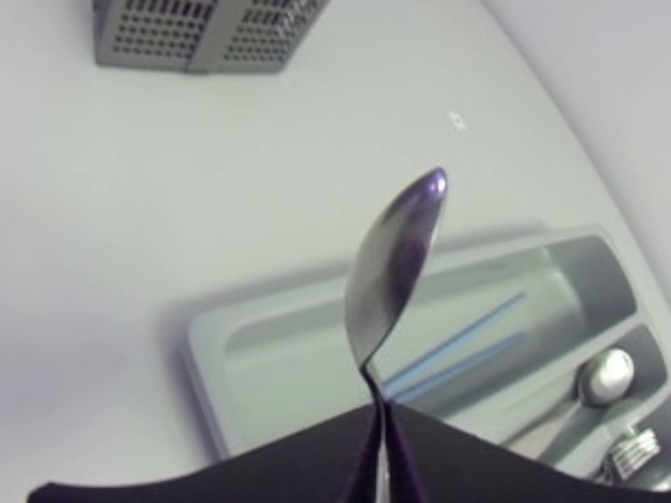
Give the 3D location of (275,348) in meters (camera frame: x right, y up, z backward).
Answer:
(-0.031, -0.049, -0.250)

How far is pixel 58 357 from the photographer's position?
19.9 cm

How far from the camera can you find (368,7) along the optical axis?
500mm

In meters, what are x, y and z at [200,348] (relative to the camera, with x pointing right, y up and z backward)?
(-0.057, -0.040, -0.203)

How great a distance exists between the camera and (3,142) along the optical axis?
230 millimetres

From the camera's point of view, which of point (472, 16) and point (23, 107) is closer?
point (23, 107)

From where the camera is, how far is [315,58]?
39.9 centimetres

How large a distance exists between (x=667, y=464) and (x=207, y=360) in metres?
0.36

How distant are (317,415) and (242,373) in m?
0.04

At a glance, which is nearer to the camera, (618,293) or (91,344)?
(91,344)

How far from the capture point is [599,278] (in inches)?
15.49

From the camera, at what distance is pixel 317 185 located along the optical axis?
12.99 inches

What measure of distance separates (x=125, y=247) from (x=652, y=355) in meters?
0.40

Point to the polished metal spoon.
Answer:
[393, 262]

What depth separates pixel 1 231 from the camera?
210 millimetres

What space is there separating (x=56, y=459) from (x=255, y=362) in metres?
0.11

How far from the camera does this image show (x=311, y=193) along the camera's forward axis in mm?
322

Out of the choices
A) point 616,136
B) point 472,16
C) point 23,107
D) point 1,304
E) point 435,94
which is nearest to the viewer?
point 1,304
